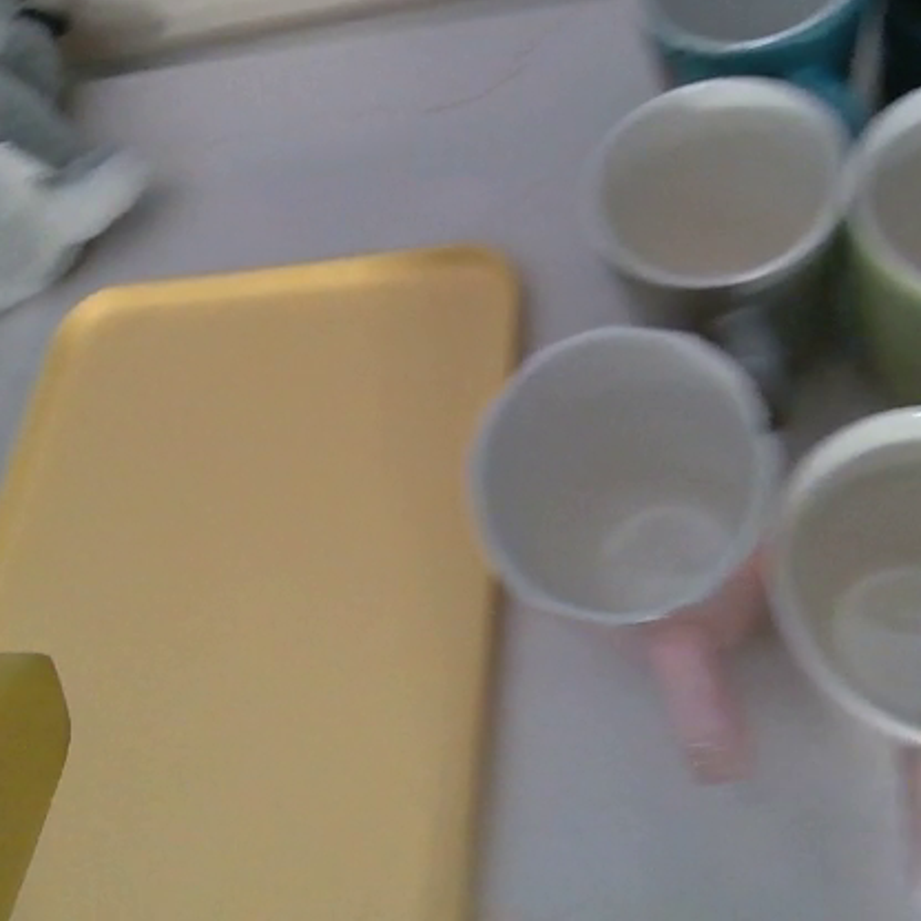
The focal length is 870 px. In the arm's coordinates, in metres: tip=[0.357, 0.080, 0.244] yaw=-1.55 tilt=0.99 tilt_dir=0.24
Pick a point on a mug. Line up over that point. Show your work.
Mug: at (627, 461)
Going straight down, the gripper lands at: (710, 803)
Error right in the picture ~ -0.012 m
Error up in the picture ~ 0.104 m
Picture right, in the arm's axes = (cos(yaw), sin(yaw)) = (cos(-1.55), sin(-1.55)) = (0.021, -1.000)
Picture up, in the arm's axes = (-sin(yaw), cos(yaw)) = (1.000, 0.021)
Move = error right * picture right + error up * picture up = -0.012 * (0.021, -1.000) + 0.104 * (1.000, 0.021) = (0.104, 0.014) m
Target = tip + move = (0.357, 0.080) + (0.104, 0.014) = (0.461, 0.094) m
Length of the move = sqrt(0.104**2 + 0.014**2) = 0.105 m
Lined up to begin with (within 0.02 m)? 0.105 >= 0.02, so no
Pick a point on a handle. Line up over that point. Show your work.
Handle: at (700, 705)
Going straight down, the gripper lands at: (710, 803)
Error right in the picture ~ 0.009 m
Error up in the picture ~ 0.017 m
Picture right, in the arm's axes = (cos(yaw), sin(yaw)) = (cos(-1.55), sin(-1.55)) = (0.021, -1.000)
Picture up, in the arm's axes = (-sin(yaw), cos(yaw)) = (1.000, 0.021)
Move = error right * picture right + error up * picture up = 0.009 * (0.021, -1.000) + 0.017 * (1.000, 0.021) = (0.017, -0.009) m
Target = tip + move = (0.357, 0.080) + (0.017, -0.009) = (0.374, 0.071) m
Length of the move = sqrt(0.017**2 + (-0.009)**2) = 0.019 m
Lined up to begin with (within 0.02 m)? 0.019 < 0.02, so yes
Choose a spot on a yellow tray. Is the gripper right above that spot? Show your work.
Yellow tray: at (229, 539)
Going straight down, the gripper lands at: (710, 803)
Error right in the picture ~ -0.201 m
Error up in the picture ~ 0.109 m
Picture right, in the arm's axes = (cos(yaw), sin(yaw)) = (cos(-1.55), sin(-1.55)) = (0.021, -1.000)
Picture up, in the arm's axes = (-sin(yaw), cos(yaw)) = (1.000, 0.021)
Move = error right * picture right + error up * picture up = -0.201 * (0.021, -1.000) + 0.109 * (1.000, 0.021) = (0.105, 0.203) m
Target = tip + move = (0.357, 0.080) + (0.105, 0.203) = (0.462, 0.283) m
Length of the move = sqrt(0.105**2 + 0.203**2) = 0.229 m
Lined up (within 0.02 m)? 0.229 >= 0.02, so no
